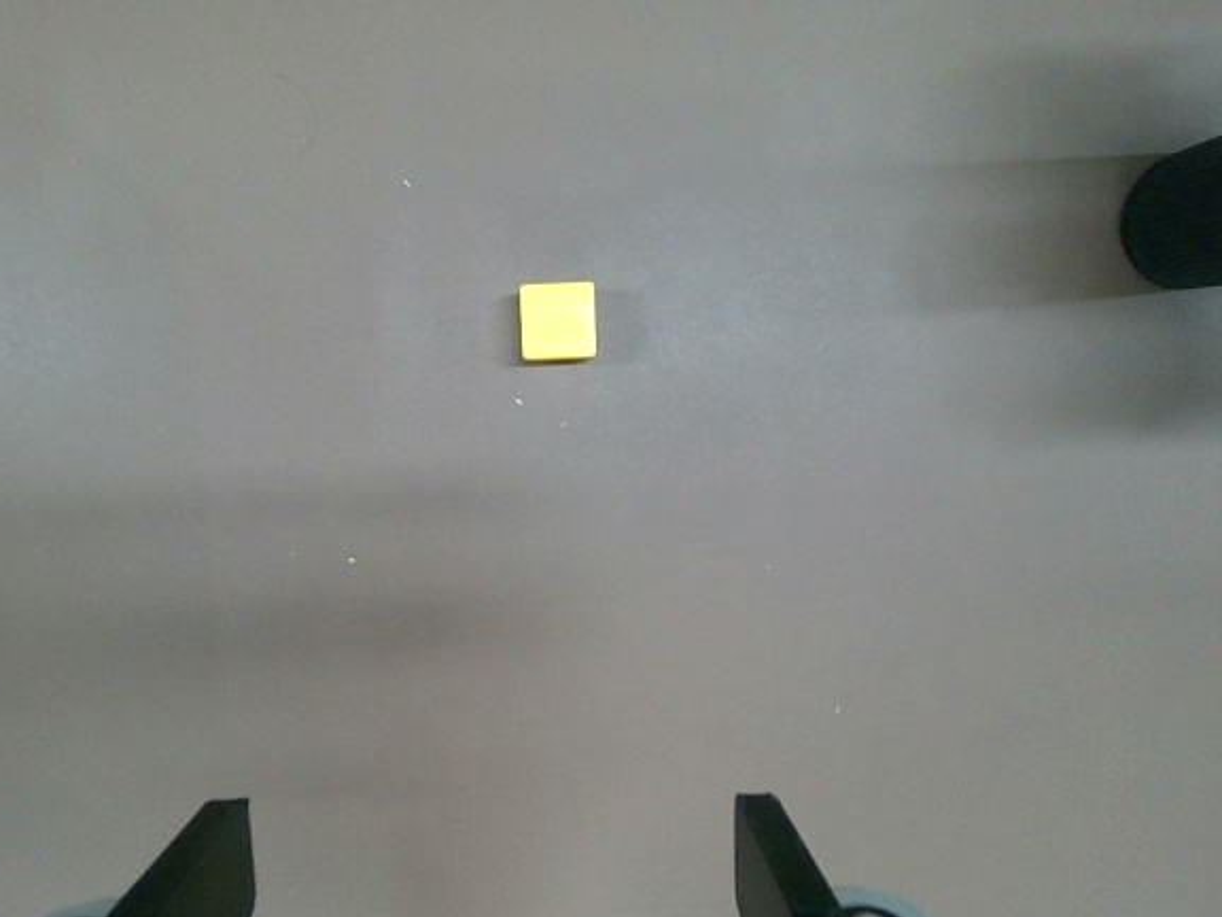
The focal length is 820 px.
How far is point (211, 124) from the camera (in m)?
0.575
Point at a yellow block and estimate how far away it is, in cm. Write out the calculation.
Position in the image: (554, 308)
Edge pixels: (557, 282), (560, 358)
Span in pixels = √((560 − 557)² + (358 − 282)²) = 76 px
Real span ≈ 5.0 cm
Depth = focal length × real span / span in pixels = 820 × 5.0 / 76 = 53.9 cm
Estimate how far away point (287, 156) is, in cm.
57.9
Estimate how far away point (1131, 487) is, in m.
0.614
